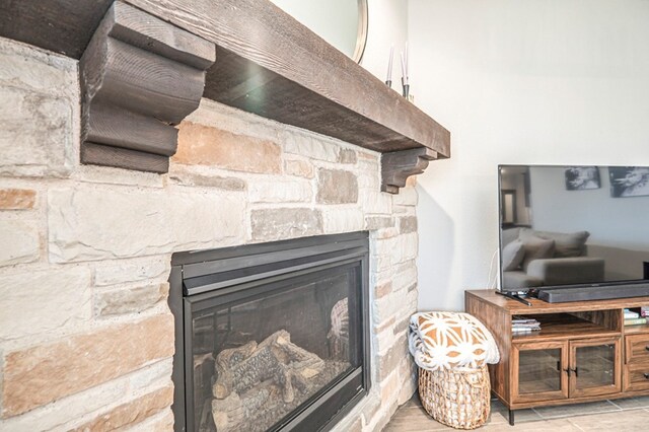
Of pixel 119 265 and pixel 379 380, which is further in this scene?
pixel 379 380

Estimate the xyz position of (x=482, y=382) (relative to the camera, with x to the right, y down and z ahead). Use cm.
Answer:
(84, 89, 186)

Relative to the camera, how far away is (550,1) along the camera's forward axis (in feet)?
8.47

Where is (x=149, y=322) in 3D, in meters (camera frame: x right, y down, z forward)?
(-0.39, 0.24, 0.78)

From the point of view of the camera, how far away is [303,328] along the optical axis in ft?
4.69

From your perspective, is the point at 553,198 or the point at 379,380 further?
the point at 553,198

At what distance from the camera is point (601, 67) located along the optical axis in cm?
265

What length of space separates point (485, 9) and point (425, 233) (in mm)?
1678

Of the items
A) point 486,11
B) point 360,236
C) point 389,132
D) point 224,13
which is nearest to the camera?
point 224,13

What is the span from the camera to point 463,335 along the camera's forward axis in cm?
184

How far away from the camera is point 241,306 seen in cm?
114

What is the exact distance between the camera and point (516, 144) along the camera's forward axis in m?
2.56

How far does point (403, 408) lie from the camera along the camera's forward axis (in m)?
2.07

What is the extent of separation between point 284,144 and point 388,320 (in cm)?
116

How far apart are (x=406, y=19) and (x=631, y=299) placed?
7.48 ft

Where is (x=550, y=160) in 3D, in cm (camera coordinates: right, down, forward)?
(169, -41, 260)

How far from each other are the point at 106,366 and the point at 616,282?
9.11 feet

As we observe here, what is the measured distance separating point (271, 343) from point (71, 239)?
0.82m

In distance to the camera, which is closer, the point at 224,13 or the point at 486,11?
the point at 224,13

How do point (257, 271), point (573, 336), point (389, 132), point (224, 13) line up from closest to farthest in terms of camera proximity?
point (224, 13), point (257, 271), point (389, 132), point (573, 336)

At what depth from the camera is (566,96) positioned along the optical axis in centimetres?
262

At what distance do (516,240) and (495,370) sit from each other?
786mm

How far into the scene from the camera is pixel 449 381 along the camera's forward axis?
186cm
